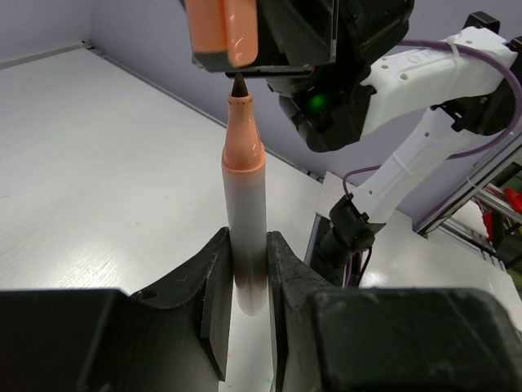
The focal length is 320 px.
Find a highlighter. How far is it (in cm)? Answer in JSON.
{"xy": [243, 150], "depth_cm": 10.0}
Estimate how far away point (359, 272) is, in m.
0.633
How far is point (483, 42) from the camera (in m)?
0.334
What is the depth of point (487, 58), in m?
0.324
